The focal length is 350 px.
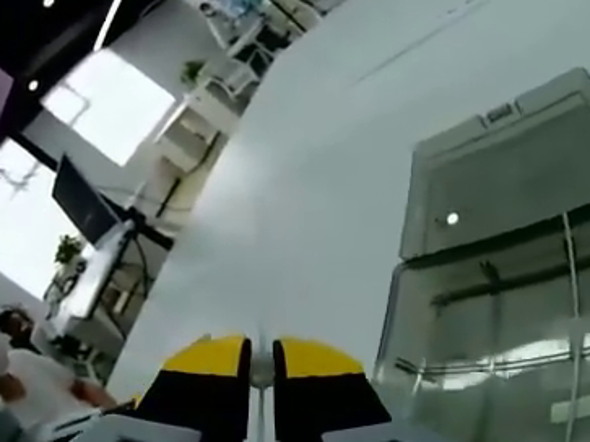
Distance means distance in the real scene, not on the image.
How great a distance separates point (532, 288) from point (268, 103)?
786 millimetres

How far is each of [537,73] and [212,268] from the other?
0.496 meters

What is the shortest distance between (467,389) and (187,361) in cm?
16.1

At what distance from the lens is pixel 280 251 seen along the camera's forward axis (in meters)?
0.407

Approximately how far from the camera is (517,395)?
0.453 feet

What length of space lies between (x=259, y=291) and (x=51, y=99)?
5.397m

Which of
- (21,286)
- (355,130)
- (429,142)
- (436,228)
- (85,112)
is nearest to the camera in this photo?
(436,228)

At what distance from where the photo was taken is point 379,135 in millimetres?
381

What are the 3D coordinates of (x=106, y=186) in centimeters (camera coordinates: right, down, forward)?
(-266.2, -45.1, 433.4)

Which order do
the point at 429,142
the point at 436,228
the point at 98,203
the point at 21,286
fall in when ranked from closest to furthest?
the point at 436,228
the point at 429,142
the point at 98,203
the point at 21,286

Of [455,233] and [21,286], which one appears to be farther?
[21,286]

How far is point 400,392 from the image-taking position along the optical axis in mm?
178

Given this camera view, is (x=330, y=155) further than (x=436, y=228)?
Yes

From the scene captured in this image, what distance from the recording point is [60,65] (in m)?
4.060

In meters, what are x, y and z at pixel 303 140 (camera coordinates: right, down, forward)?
(0.014, -0.129, 0.543)

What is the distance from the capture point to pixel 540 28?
0.243 metres

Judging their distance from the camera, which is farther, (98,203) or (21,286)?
(21,286)

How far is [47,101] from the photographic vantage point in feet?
12.898

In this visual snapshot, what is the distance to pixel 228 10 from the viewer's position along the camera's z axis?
3555 millimetres

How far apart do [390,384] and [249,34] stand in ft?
12.086

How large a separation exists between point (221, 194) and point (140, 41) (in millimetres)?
5569

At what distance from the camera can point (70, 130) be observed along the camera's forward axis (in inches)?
162.16

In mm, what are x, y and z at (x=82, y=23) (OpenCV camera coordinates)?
(-3126, -2876, 3743)
